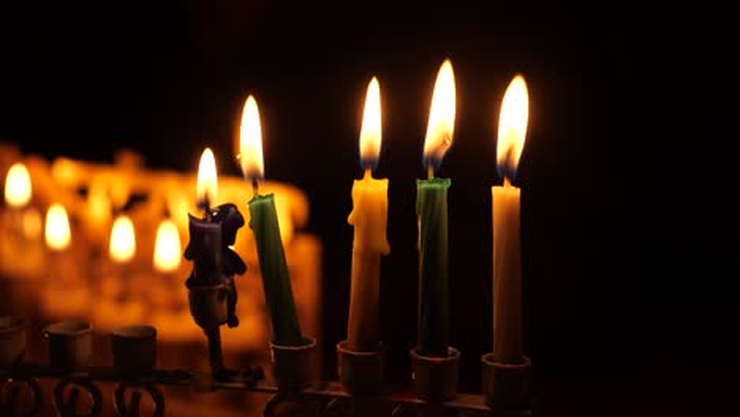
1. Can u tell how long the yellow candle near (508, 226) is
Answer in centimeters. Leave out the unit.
8.4
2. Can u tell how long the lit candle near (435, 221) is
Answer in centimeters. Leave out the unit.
8.7
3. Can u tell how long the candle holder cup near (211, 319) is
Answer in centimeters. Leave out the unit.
2.8
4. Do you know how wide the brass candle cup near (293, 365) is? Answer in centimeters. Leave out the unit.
1.5
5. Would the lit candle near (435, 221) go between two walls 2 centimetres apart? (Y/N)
Y.
